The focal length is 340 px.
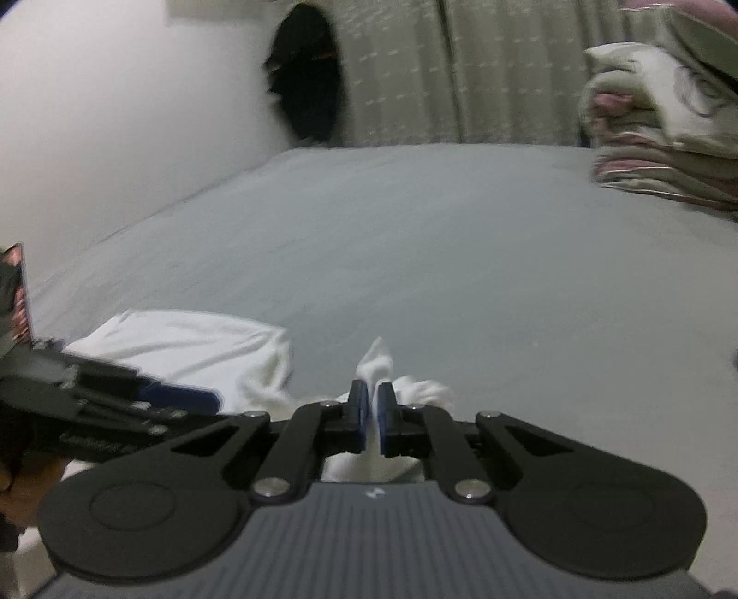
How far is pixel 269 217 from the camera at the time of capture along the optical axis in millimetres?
668

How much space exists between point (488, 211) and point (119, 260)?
81.9 centimetres

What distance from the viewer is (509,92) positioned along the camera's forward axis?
5.590 feet

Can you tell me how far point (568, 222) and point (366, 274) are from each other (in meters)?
0.31

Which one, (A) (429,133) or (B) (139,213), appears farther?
(A) (429,133)

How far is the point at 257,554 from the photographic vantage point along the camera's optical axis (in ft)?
0.12

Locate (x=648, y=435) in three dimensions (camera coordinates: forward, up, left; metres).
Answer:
(0.147, -0.079, -0.169)

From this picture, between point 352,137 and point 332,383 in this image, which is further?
point 352,137

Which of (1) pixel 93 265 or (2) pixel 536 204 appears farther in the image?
(1) pixel 93 265

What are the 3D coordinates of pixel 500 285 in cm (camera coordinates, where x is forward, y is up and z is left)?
(31.8, 2.0, -12.5)

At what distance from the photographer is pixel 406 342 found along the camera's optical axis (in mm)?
269

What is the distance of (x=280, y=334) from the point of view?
12.02 inches

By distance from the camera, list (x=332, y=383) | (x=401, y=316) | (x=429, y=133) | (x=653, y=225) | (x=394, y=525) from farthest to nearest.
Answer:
(x=429, y=133) > (x=653, y=225) > (x=401, y=316) > (x=332, y=383) > (x=394, y=525)

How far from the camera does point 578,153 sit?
900 mm

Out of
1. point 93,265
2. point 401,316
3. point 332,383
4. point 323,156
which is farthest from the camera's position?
point 323,156

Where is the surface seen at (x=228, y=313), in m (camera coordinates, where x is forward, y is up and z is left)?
(0.357, -0.007, 0.158)

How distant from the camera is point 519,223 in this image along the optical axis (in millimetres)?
443

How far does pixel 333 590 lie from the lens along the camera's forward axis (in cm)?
3.2

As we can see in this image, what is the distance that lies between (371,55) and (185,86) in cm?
127.9

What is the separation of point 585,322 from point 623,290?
0.260ft

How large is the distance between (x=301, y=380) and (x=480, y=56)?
225.9cm

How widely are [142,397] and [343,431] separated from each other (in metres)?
0.15

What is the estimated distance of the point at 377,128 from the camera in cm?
226.3
